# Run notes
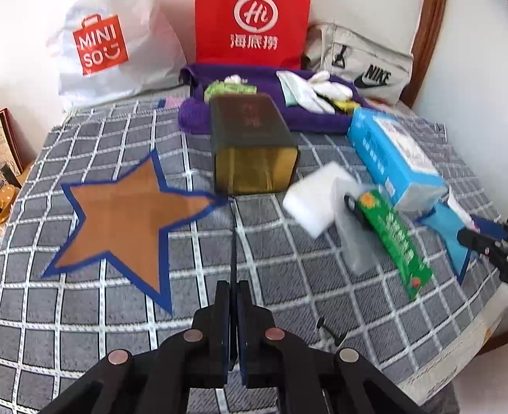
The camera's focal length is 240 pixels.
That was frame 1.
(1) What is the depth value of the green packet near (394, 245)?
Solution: 217 millimetres.
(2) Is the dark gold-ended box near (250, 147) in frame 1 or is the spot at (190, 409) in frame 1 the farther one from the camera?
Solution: The dark gold-ended box near (250, 147) in frame 1.
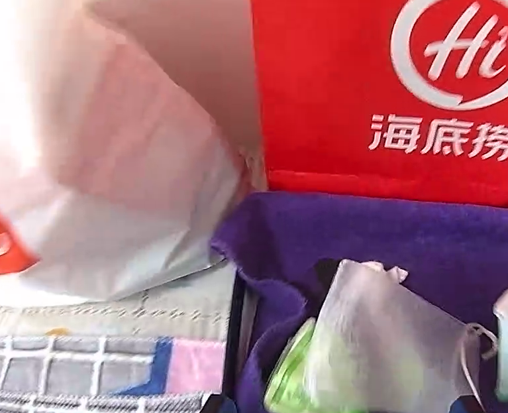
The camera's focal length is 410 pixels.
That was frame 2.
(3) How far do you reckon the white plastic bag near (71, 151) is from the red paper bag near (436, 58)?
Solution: 185 millimetres.
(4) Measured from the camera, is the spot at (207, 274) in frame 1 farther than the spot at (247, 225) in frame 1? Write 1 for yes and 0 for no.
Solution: 0
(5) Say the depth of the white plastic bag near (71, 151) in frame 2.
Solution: 166 millimetres.
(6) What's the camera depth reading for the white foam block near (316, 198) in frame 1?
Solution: 215 millimetres.
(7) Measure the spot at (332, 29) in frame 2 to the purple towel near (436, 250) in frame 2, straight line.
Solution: 169 millimetres.
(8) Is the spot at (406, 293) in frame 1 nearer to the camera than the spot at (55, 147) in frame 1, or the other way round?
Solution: The spot at (406, 293) in frame 1.
